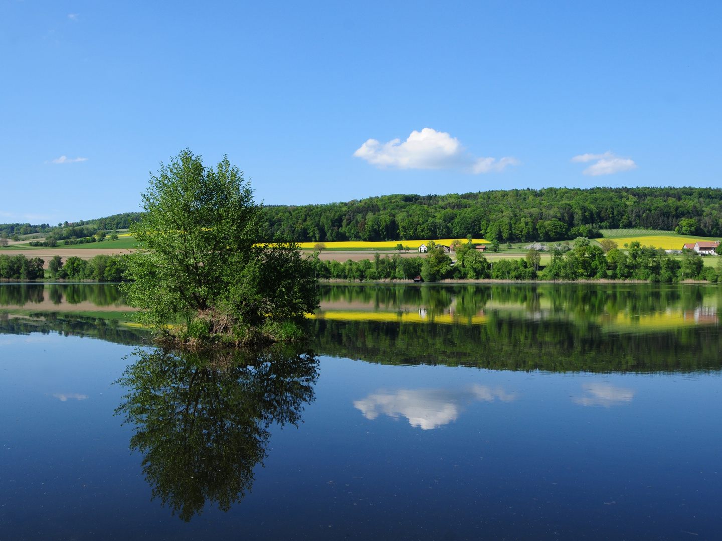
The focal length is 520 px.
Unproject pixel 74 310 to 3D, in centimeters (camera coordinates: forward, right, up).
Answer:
(4609, -2521, -352)

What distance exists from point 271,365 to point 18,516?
12220 millimetres

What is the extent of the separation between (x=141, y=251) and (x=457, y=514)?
72.5ft

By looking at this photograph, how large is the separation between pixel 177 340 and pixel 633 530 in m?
22.3

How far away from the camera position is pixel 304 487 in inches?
379

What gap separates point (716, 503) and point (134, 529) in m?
9.77

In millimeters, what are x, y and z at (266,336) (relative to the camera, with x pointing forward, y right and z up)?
(26112, -4686, -3289)

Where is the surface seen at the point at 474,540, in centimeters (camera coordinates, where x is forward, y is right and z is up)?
(792, 170, -408)

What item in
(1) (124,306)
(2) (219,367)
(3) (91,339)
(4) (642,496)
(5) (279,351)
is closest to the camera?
(4) (642,496)

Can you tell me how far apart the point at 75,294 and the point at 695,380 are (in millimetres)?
69933

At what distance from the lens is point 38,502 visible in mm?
9000

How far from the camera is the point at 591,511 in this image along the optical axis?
28.9 ft

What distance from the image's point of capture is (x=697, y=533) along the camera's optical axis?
8.19 m

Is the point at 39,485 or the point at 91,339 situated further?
the point at 91,339

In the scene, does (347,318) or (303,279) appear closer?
(303,279)

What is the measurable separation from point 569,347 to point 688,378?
22.5 feet

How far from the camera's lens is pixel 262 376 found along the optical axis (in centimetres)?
1840

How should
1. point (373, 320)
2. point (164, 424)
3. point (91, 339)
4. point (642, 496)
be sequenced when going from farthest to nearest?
point (373, 320)
point (91, 339)
point (164, 424)
point (642, 496)

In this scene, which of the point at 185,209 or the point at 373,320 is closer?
the point at 185,209

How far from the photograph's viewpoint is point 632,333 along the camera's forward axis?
98.9ft

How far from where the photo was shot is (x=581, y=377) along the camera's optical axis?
18.9 meters

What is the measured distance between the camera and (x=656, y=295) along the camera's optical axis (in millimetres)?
63875

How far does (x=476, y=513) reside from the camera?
8.69m
